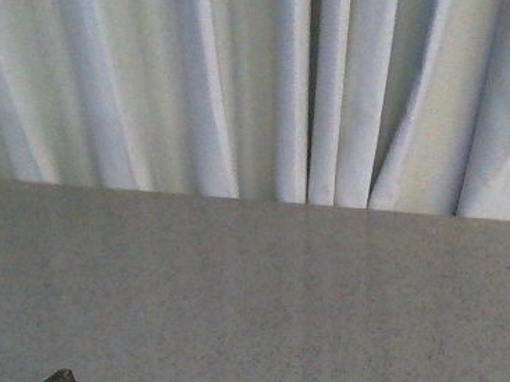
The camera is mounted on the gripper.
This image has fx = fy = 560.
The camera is 31.1 centimeters above the tabletop.
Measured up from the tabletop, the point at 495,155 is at 8.5 centimeters.
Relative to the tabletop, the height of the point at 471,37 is 19.8 centimeters.
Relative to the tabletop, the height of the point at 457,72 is 16.4 centimeters.
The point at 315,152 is 6.8 centimeters above the tabletop.
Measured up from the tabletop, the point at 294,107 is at 12.0 centimeters.
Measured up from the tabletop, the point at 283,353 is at 0.0 centimeters.
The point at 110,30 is 19.7 centimeters above the tabletop.
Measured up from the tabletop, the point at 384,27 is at 21.0 centimeters.
